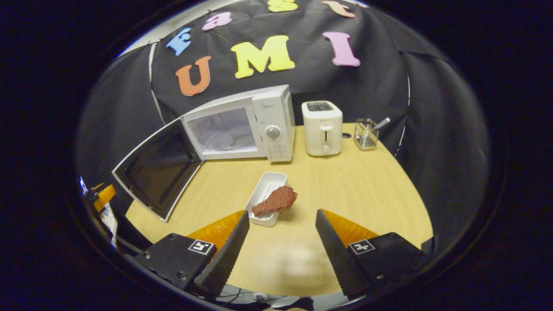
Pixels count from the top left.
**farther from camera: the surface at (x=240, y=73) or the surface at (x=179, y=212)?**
surface at (x=240, y=73)

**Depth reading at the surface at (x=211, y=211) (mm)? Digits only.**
324

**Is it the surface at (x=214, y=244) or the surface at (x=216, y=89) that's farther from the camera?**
surface at (x=216, y=89)

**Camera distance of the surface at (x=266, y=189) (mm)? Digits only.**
366

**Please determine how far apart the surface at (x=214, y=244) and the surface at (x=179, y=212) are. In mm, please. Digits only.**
390

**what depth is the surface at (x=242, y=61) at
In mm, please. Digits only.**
605

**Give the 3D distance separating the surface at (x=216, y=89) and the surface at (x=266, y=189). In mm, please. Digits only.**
748

